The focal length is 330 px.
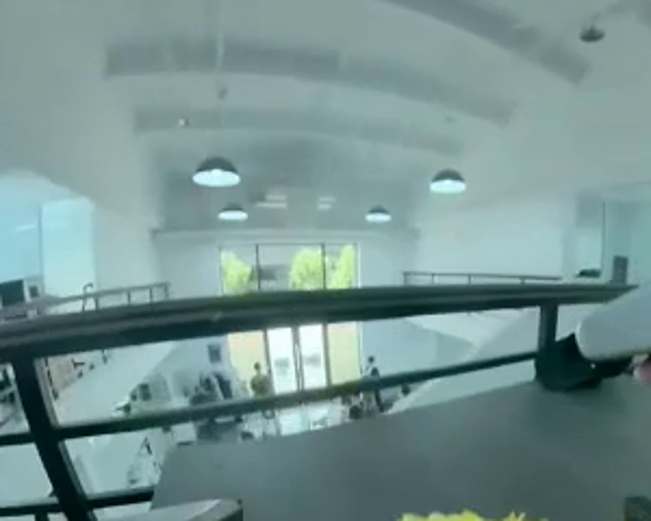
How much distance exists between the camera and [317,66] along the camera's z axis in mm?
4096

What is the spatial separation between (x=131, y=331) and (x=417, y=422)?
590mm

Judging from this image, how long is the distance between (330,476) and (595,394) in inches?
26.02

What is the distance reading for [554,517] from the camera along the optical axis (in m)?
0.242

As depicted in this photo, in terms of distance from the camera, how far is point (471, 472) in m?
0.382

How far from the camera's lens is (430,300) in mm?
768

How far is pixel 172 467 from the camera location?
0.507 m

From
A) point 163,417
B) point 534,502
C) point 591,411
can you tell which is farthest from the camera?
point 163,417

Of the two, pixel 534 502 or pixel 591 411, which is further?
pixel 591 411

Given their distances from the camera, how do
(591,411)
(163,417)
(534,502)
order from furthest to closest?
1. (163,417)
2. (591,411)
3. (534,502)

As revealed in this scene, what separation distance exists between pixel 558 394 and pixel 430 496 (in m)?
0.498

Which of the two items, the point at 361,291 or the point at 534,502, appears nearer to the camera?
the point at 534,502

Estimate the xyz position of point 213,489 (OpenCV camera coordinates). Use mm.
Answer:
(-193, 329, 435)

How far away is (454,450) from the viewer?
451mm

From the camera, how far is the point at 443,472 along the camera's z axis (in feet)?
1.301

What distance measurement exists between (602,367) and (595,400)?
177mm

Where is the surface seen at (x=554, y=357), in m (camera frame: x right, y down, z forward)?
(0.631, 0.252, 0.735)

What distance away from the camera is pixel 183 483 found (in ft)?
1.501

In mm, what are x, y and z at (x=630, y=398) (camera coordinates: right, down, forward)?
(696, 295, 494)

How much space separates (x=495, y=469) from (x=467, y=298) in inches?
19.34

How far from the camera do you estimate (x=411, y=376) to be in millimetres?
790

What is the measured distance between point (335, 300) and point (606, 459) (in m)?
0.608
